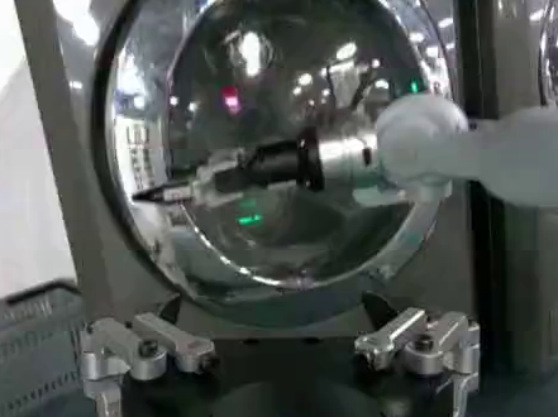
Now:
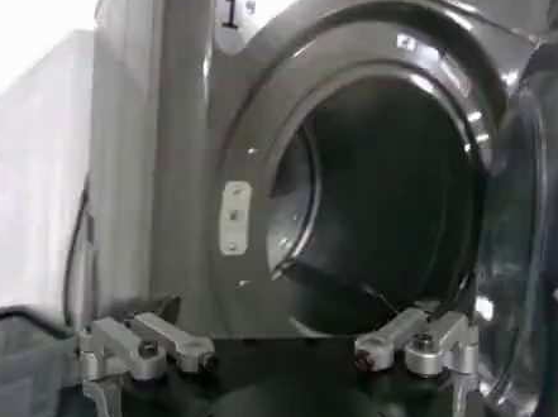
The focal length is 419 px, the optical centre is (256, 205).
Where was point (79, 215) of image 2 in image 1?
hidden
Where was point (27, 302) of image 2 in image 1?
[66, 276]
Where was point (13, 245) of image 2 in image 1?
[38, 230]
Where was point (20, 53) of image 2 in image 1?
out of view
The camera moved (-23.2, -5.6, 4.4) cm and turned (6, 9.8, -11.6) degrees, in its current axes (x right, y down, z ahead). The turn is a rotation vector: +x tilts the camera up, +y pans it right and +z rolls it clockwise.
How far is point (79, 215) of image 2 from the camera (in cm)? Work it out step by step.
Same point in image 1: hidden, so can't triangulate
Depth by eye ≈ 105.7 cm
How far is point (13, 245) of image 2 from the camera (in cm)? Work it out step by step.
Same point in image 1: (38, 230)
Lens distortion: small
Corrected for the turn = (38, 230) rotated by (-6, -9.8, 11.6) degrees = (-70, 222)
Disparity in x = -70 - 13 = -83 px
Pixels from centre = -70 - 256 = -326 px
Depth = (focal length × move right - pixels from centre × move ahead) / disparity = (419 × (-23.2) - (-326) × 4.4) / (-83) = (-9720.8 - (-1434.4)) / (-83) = -8286.4 / (-83) = 99.8 cm
